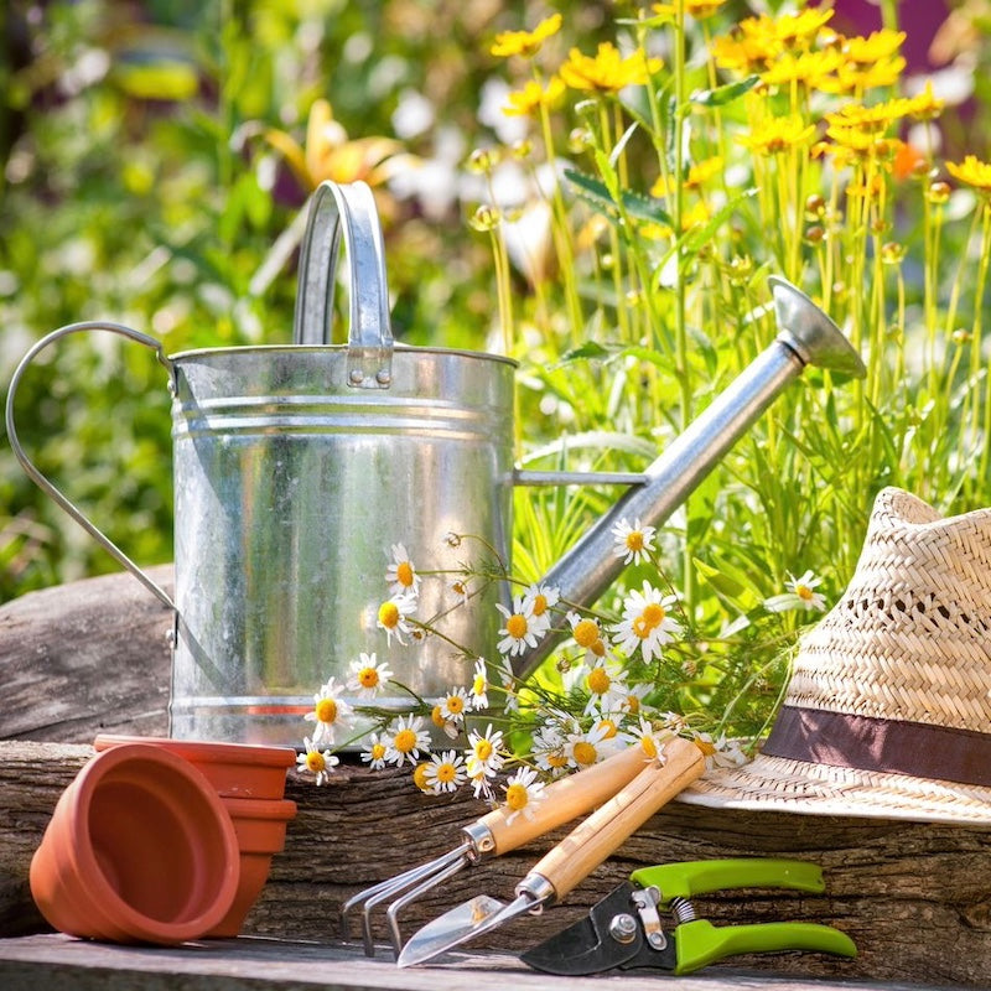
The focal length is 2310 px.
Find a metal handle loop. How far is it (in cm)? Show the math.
Location: (366, 280)
Opposite edges: (333, 183), (361, 387)
Span in the image = √((361 - 333)² + (387 - 183)²) = 206 px
Real span ≈ 13.2 cm
Distance = focal length × real span / span in the image = 2310 × 13.2 / 206 = 148.0 cm
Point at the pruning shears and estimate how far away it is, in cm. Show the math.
Location: (690, 934)
Opposite edges: (522, 956), (824, 887)
Span in the image = √((824 - 522)² + (956 - 887)²) = 310 px
Real span ≈ 17.4 cm
Distance = focal length × real span / span in the image = 2310 × 17.4 / 310 = 129.7 cm
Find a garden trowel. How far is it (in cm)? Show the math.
Location: (565, 856)
Opposite edges: (399, 965), (701, 757)
Span in the image = √((701 - 399)² + (965 - 757)²) = 367 px
Real span ≈ 20.7 cm
Distance = focal length × real span / span in the image = 2310 × 20.7 / 367 = 130.3 cm
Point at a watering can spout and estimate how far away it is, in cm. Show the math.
Location: (699, 451)
Opposite edges: (513, 670), (825, 314)
Span in the image = √((825 - 513)² + (670 - 314)²) = 473 px
Real span ≈ 31.6 cm
Distance = focal length × real span / span in the image = 2310 × 31.6 / 473 = 154.3 cm
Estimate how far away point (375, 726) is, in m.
1.442
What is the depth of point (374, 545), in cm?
146.9
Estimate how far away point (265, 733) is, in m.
1.467
